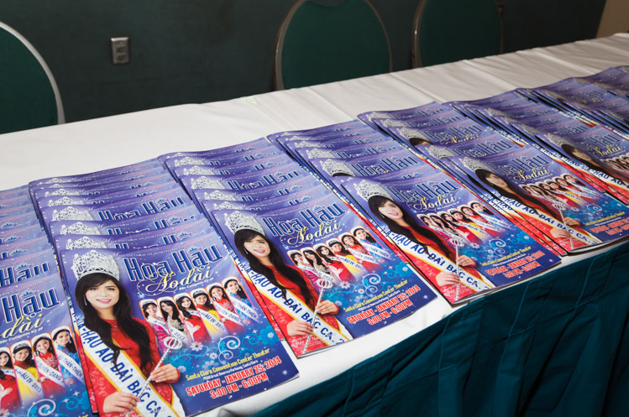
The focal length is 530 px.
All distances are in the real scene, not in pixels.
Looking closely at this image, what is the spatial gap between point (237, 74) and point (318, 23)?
0.74 metres

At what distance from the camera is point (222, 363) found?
0.50 meters

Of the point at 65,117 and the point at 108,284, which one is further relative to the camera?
the point at 65,117

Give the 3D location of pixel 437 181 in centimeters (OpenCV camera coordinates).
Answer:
(19, -4, 80)

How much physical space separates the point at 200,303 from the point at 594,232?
524 millimetres

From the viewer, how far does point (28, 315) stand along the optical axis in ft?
1.77

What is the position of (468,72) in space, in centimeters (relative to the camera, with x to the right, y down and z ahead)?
(38, -33, 130)

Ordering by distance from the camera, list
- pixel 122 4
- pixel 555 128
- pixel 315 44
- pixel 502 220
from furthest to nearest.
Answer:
pixel 122 4 > pixel 315 44 > pixel 555 128 > pixel 502 220

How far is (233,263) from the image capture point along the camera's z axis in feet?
2.03

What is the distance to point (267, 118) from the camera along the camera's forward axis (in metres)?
1.02

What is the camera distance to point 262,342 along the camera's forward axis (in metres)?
0.53

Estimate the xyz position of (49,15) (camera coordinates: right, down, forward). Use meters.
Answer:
(-0.83, -0.61, 1.71)

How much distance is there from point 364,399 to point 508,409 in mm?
233

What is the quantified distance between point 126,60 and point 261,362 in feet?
5.46

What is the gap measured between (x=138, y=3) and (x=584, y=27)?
2.53m

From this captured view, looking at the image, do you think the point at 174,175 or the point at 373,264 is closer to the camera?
the point at 373,264

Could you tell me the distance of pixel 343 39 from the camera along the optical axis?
154cm

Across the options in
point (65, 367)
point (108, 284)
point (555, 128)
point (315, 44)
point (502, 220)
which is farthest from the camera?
point (315, 44)

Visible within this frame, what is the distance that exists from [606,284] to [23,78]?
1211mm

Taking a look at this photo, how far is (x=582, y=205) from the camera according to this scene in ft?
2.50

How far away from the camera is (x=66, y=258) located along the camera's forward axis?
605mm

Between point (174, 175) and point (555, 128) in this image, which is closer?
point (174, 175)

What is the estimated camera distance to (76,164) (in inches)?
33.3
